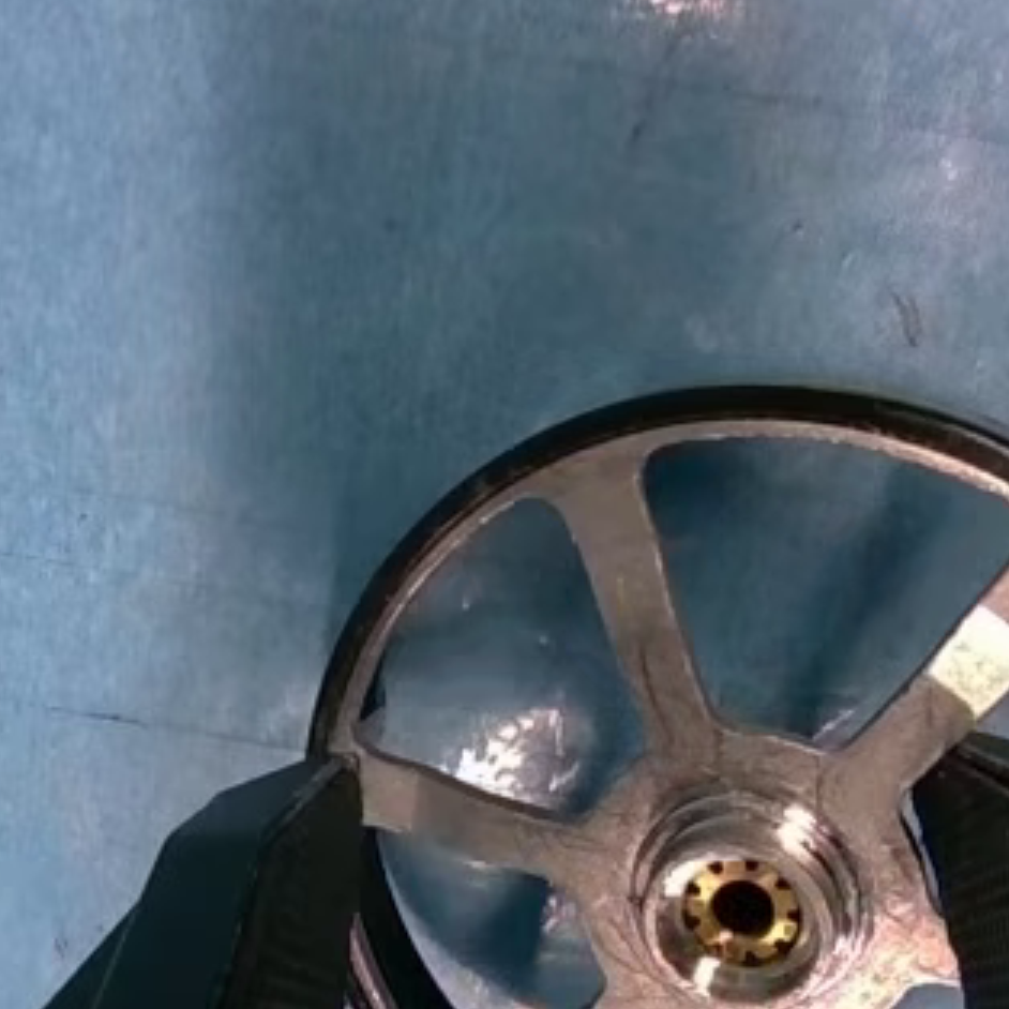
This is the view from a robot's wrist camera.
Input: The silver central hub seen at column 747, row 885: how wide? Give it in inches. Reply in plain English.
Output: From the image, the width of the silver central hub seen at column 747, row 885 is estimated at 0.7 in.
